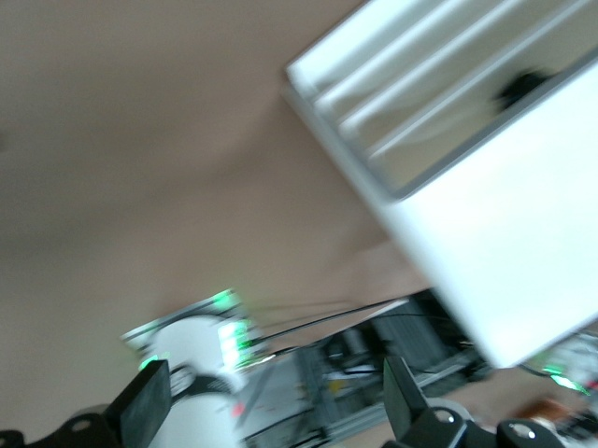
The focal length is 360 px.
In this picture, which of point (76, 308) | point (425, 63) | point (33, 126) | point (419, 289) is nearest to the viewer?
point (425, 63)

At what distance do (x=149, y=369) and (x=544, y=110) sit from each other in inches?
9.94

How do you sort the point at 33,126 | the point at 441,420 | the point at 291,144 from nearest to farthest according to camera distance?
the point at 441,420, the point at 33,126, the point at 291,144

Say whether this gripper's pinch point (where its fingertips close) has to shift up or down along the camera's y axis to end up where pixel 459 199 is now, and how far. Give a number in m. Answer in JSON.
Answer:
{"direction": "up", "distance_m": 0.081}

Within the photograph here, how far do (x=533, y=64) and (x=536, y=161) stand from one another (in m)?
0.092

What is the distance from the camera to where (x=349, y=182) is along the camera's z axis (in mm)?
575

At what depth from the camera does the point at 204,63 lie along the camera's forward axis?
16.17 inches

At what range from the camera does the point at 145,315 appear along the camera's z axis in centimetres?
61.3

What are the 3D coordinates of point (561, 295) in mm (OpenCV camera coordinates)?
(266, 69, 368)

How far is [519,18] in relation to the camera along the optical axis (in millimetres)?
321

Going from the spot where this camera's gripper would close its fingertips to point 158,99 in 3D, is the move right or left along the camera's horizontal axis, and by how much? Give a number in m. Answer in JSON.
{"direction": "left", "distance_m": 0.157}

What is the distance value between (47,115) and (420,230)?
1.347 ft

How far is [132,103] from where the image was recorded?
0.413 meters

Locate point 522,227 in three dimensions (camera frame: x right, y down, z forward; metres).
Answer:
(0.171, -0.001, 0.278)

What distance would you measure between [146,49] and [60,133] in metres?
0.139

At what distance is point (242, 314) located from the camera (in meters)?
0.686

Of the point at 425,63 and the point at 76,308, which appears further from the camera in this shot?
the point at 76,308

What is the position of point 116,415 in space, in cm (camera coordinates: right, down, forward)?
(-5.8, 5.9, 11.3)

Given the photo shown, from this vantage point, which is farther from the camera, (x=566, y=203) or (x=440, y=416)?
(x=566, y=203)

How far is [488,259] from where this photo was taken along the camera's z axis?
288mm

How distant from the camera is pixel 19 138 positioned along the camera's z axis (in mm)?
400

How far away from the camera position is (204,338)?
627mm

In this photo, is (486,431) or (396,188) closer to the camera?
(486,431)

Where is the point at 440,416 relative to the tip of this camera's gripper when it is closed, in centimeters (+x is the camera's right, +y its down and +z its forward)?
(5.0, -0.8, -6.2)

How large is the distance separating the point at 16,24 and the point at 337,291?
1.998 ft

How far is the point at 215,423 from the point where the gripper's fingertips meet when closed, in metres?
0.439

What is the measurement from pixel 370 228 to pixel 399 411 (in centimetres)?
53.8
